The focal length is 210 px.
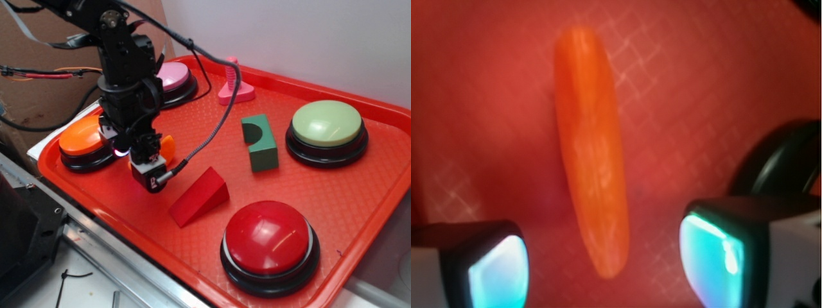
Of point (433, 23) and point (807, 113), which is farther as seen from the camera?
point (807, 113)

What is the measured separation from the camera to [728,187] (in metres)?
0.086

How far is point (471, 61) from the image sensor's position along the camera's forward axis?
2.58 inches

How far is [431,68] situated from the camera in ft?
0.210

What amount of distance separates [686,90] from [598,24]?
39 mm

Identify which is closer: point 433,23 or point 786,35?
point 433,23

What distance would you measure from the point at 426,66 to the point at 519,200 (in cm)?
5.5

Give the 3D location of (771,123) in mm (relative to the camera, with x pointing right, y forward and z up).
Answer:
(71, 86, 15)

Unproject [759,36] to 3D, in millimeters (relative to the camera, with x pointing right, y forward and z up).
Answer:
(63, 80, 50)

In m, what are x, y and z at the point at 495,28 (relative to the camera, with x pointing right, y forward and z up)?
(-0.036, 0.065, 0.042)

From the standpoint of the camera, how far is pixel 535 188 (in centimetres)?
7.4

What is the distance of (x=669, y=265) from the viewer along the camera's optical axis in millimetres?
86

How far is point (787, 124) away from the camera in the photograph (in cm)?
8.7

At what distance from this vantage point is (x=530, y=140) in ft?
0.236

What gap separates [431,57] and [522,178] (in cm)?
5.0

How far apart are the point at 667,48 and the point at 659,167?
0.142 feet

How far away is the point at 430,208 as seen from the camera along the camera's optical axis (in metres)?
0.069

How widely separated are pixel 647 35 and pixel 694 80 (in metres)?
0.024

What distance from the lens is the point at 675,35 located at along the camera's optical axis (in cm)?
7.4

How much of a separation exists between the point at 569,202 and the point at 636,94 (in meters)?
0.045
